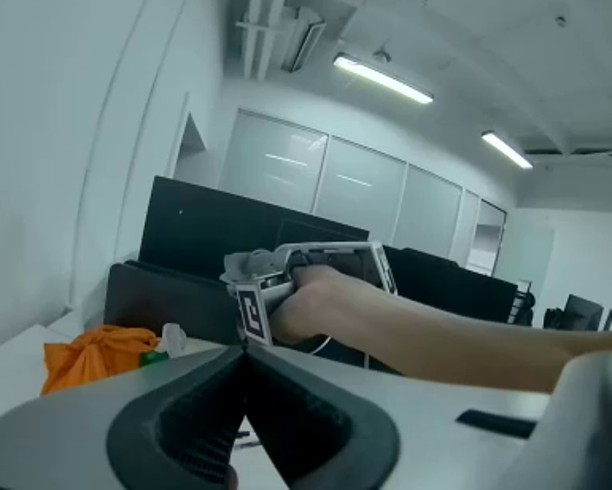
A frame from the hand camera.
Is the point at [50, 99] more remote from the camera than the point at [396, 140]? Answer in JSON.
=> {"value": false}
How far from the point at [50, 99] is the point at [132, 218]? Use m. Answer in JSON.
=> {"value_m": 0.75}
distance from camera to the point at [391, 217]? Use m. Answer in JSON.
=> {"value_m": 3.30}
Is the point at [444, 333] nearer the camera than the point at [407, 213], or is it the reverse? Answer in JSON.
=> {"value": "point at [444, 333]"}
